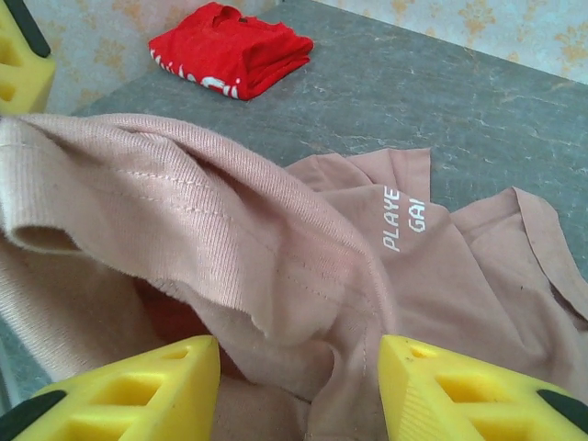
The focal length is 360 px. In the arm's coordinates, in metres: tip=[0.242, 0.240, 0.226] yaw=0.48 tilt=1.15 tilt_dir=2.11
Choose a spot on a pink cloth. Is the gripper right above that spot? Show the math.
Pink cloth: pixel (505, 285)
Spot straight below the gripper: below the picture
Gap right in the picture ≈ 0.133 m
Gap up in the picture ≈ 0.098 m
Picture right, in the arm's axes = (cos(yaw), sin(yaw)) = (cos(0.48), sin(0.48)) = (0.887, 0.462)
Picture up, in the arm's axes = (-sin(yaw), cos(yaw)) = (-0.462, 0.887)
Move = gap right × picture right + gap up × picture up = 0.133 × (0.887, 0.462) + 0.098 × (-0.462, 0.887) = (0.073, 0.148) m
Goal = tip + move = (0.242, 0.240) + (0.073, 0.148) = (0.315, 0.388) m
Length of the move = √(0.073² + 0.148²) = 0.165 m
Lined up (within 0.02 m)? 0.165 ≥ 0.02, so no
